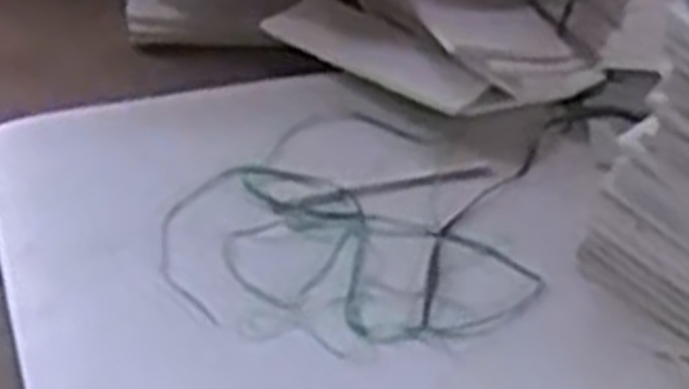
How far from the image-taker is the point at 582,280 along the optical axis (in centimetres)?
149.9

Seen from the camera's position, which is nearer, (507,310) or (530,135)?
(507,310)

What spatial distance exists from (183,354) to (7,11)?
1.682 ft

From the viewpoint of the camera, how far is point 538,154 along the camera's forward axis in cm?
161.0

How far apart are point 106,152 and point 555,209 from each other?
0.500 m

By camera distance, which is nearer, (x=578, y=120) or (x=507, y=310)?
(x=507, y=310)

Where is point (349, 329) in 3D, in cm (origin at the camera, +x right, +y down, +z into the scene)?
(0.5, 13.9, 142.7)

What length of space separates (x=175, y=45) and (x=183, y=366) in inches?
18.82

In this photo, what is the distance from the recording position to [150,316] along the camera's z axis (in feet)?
4.672

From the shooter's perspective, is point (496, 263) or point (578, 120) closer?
point (496, 263)

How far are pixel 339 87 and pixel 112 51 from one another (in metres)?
0.288

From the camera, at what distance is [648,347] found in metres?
1.440

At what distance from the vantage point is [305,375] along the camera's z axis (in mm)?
1395

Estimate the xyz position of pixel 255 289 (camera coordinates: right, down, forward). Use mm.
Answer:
(-93, 99, 1447)

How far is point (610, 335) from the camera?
56.96 inches

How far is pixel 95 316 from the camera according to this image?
1413 mm

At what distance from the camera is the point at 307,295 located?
4.765ft

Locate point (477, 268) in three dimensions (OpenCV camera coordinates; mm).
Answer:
(144, 80, 1499)

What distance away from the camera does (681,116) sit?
4.417 ft

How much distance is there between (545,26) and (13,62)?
62.3 centimetres

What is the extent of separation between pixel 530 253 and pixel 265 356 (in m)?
0.320
